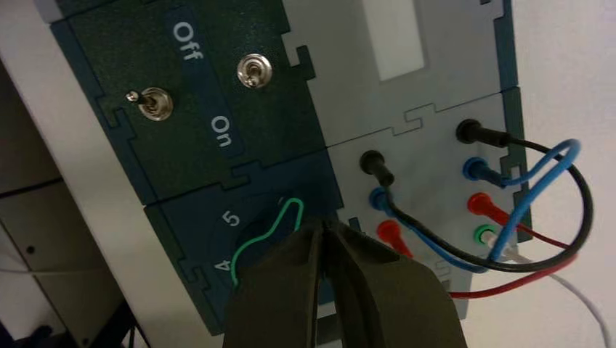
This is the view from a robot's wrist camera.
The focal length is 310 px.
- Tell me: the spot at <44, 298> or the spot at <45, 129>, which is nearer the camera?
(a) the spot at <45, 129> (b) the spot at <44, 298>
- a
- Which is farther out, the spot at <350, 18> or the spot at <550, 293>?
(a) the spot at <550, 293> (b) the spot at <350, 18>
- a
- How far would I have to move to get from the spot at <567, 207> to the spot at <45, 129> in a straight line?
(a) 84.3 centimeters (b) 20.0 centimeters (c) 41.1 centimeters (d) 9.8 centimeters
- c
